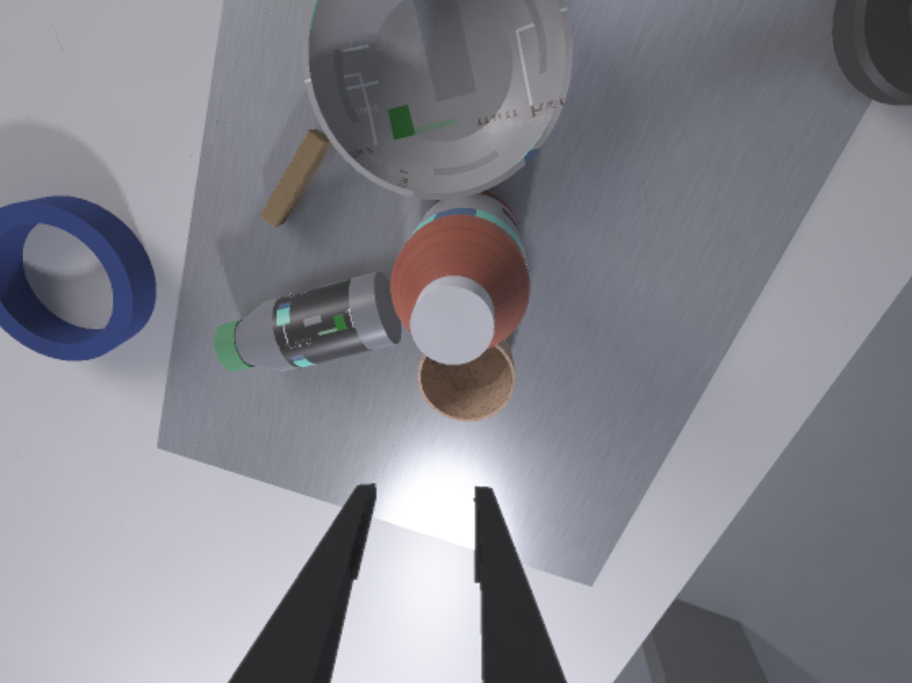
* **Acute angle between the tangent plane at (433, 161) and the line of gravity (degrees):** 51°
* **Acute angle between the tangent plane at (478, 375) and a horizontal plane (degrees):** 0°
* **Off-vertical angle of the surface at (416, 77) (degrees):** 90°
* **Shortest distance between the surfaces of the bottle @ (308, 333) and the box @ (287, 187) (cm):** 3.9 centimeters
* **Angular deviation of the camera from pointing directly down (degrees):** 24°
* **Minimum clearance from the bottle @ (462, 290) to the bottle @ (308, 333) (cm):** 2.4 centimeters
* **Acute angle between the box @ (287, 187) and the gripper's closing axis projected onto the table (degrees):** 55°
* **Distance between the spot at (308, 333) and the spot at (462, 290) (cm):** 14.1 centimeters
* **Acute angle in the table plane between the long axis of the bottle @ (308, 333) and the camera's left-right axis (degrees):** 16°
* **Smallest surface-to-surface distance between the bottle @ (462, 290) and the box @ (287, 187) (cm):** 6.5 centimeters
